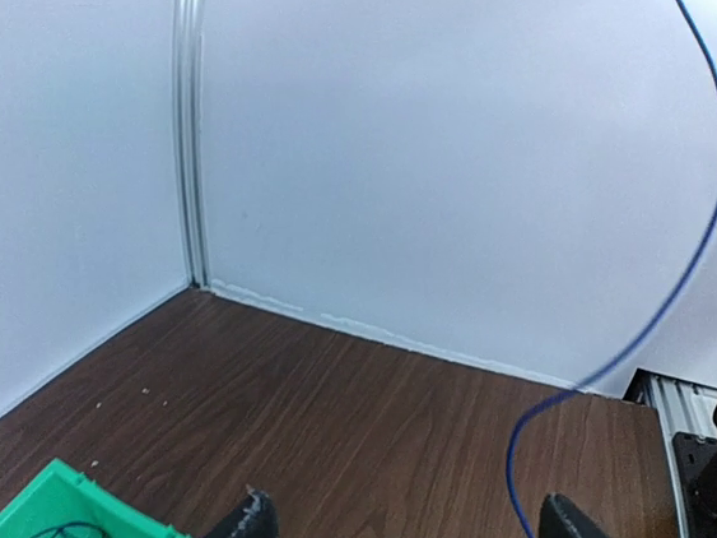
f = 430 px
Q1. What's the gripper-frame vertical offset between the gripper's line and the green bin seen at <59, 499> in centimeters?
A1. Down by 14.0 cm

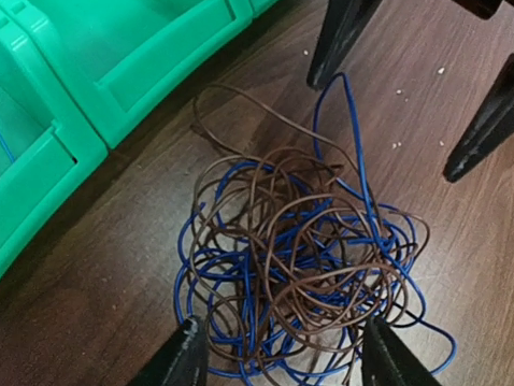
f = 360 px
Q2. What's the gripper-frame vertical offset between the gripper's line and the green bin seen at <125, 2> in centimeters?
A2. Up by 8.7 cm

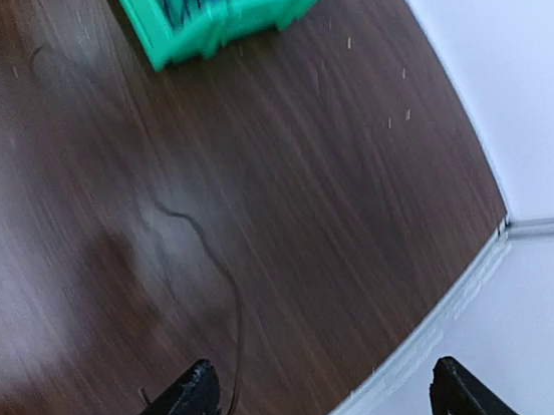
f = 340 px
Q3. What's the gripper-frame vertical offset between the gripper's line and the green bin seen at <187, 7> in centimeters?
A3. Up by 14.5 cm

